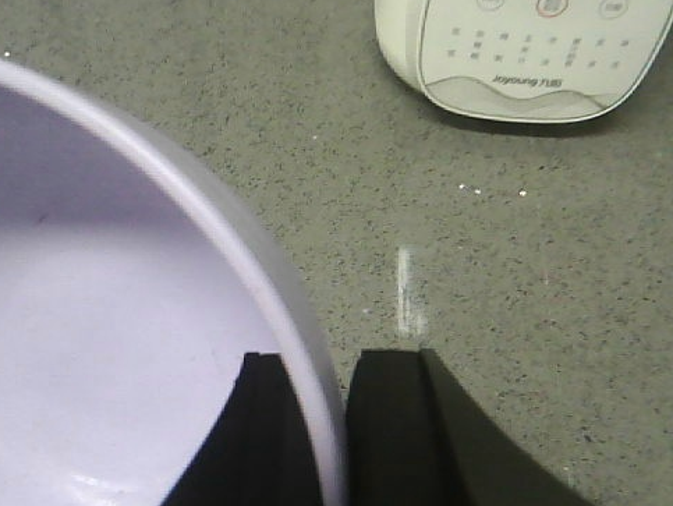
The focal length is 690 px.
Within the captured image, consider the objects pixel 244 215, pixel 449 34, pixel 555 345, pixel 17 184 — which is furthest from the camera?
pixel 449 34

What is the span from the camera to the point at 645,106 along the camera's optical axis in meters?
0.526

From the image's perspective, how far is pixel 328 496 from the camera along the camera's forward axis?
0.084 m

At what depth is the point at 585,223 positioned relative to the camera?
0.458m

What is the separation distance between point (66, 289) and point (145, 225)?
27 millimetres

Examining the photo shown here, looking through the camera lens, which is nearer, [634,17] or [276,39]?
[634,17]

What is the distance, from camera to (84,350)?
0.154 metres

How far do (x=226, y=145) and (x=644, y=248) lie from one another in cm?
29.0

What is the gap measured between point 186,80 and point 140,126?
0.465 metres

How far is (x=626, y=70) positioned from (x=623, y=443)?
0.769 feet

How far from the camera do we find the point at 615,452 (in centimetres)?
36.9

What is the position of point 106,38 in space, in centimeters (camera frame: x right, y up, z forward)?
(-18.7, 17.5, 55.6)

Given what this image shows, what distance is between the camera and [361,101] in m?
0.521

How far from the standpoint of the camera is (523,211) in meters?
0.462

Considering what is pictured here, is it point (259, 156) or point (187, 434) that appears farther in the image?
point (259, 156)

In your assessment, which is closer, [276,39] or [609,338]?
[609,338]

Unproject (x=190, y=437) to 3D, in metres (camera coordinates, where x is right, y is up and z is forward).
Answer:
(-0.032, -0.040, 0.153)

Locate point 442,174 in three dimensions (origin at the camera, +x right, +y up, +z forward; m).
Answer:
(0.074, 0.055, 0.479)

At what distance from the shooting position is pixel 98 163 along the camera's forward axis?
0.127 metres

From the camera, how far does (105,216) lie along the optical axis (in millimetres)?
139

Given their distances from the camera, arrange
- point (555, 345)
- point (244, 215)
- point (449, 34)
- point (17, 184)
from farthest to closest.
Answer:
point (449, 34) → point (555, 345) → point (17, 184) → point (244, 215)

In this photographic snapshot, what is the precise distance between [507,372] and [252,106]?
26.7cm

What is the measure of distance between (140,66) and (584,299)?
36.9 centimetres
